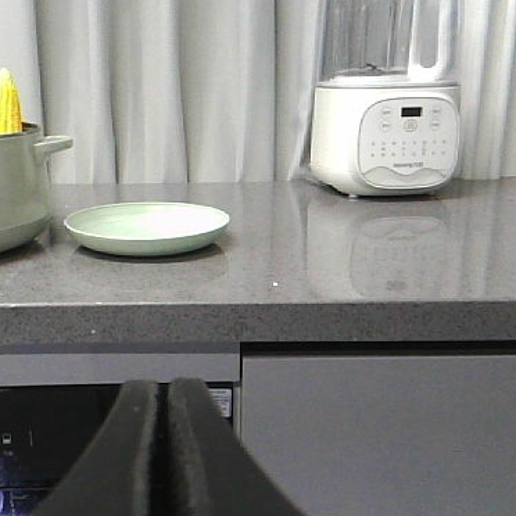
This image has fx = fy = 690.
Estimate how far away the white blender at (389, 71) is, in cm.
107.6
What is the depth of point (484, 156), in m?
1.21
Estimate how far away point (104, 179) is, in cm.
122.8
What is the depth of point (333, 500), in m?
0.69
